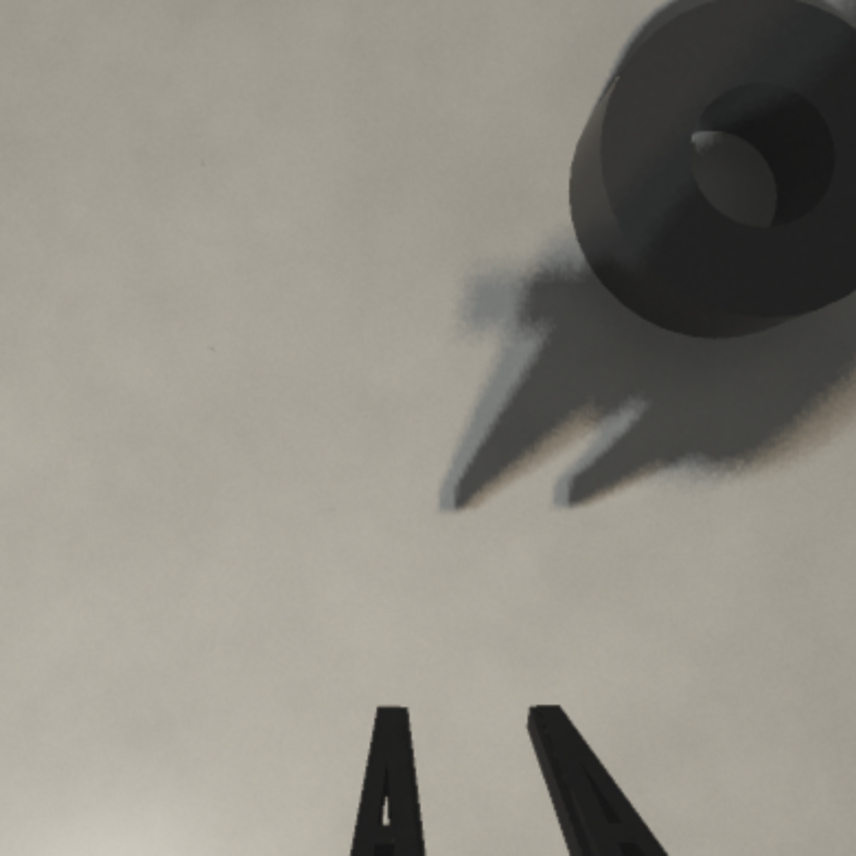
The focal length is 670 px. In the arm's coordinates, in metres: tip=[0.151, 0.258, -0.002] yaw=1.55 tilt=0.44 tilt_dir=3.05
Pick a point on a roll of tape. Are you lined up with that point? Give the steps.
Roll of tape: pixel (802, 132)
Going straight down, the gripper lands at: (428, 657)
Offset right in the picture: about 0.086 m
Offset up in the picture: about 0.120 m
Picture right, in the arm's axes = (cos(yaw), sin(yaw)) = (cos(1.55), sin(1.55)) = (0.021, 1.000)
Picture up, in the arm's axes = (-sin(yaw), cos(yaw)) = (-1.000, 0.021)
Move = offset right * picture right + offset up * picture up = 0.086 * (0.021, 1.000) + 0.120 * (-1.000, 0.021) = (-0.118, 0.089) m
Goal = tip + move = (0.151, 0.258) + (-0.118, 0.089) = (0.033, 0.347) m
Distance to move = sqrt((-0.118)^2 + 0.089^2) = 0.148 m
Lined up (within 0.02 m)? 0.148 >= 0.02, so no
